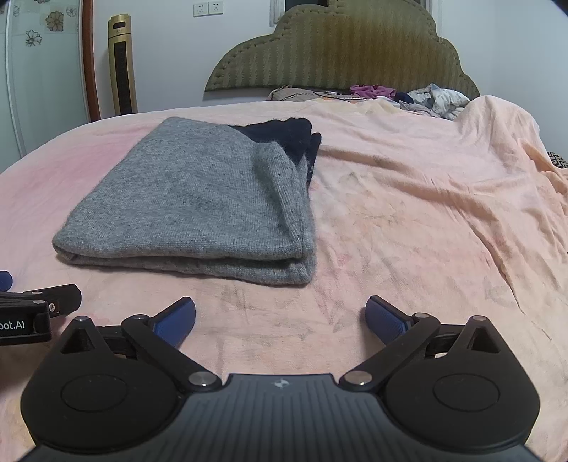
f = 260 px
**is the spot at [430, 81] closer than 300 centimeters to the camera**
yep

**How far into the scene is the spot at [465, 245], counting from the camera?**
18.5 centimeters

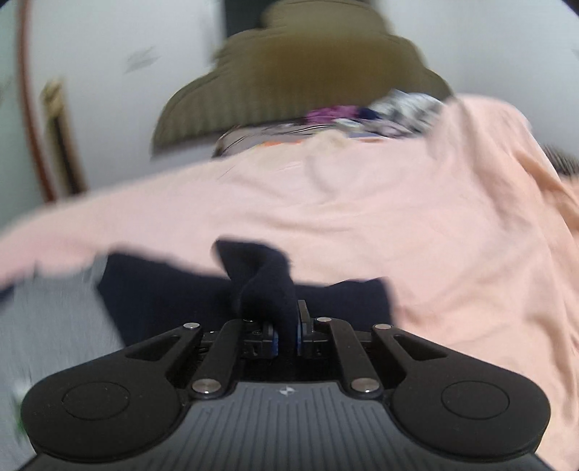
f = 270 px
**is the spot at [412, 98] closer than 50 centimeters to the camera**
nope

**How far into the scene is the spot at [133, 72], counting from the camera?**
103.1 centimeters

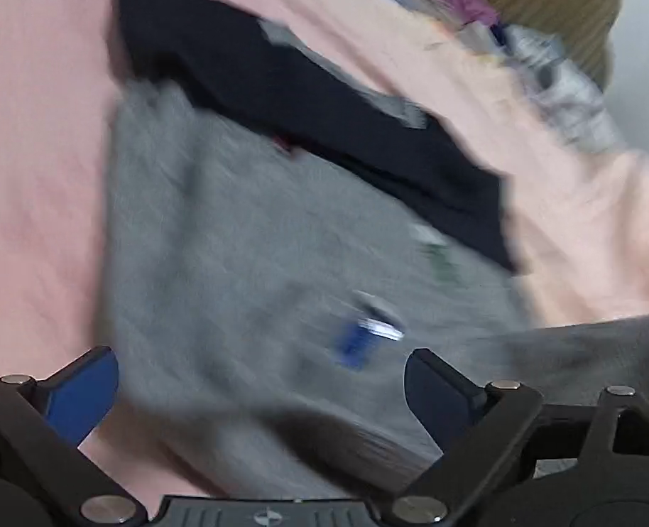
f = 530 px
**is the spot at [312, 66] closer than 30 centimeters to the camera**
nope

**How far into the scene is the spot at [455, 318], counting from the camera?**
38.5 centimeters

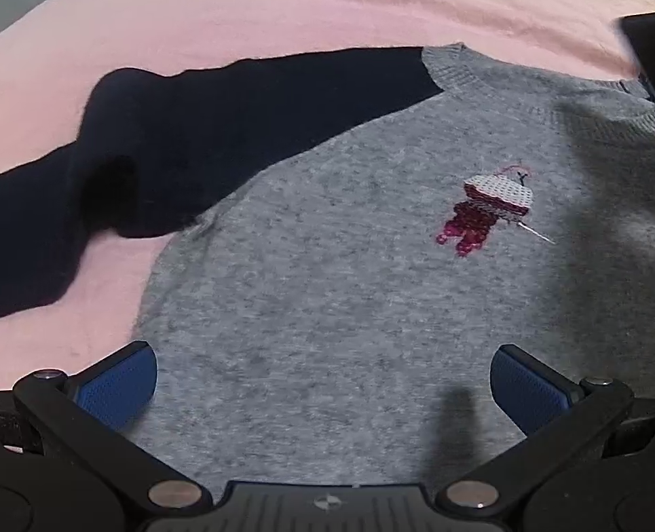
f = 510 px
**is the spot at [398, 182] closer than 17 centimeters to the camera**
nope

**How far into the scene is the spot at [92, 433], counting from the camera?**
7.5 centimeters

